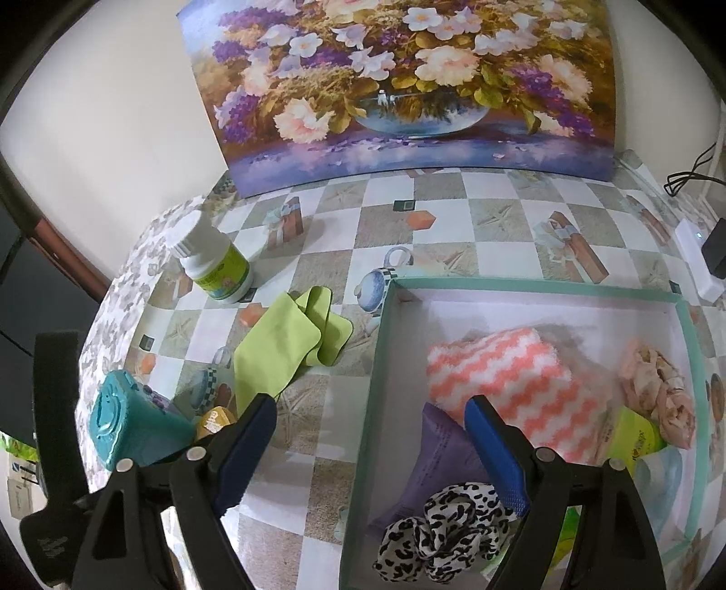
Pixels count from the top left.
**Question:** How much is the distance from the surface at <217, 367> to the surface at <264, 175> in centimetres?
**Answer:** Around 30.1 cm

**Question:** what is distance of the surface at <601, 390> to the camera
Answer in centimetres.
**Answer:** Around 13.9 cm

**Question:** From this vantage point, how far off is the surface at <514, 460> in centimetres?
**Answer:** Around 6.7 cm

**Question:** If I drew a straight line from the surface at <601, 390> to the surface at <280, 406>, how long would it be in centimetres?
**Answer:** Around 25.0 cm

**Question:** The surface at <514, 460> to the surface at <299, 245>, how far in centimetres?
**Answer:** Around 29.9 cm

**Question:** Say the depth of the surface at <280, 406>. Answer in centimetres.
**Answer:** Around 21.7 cm

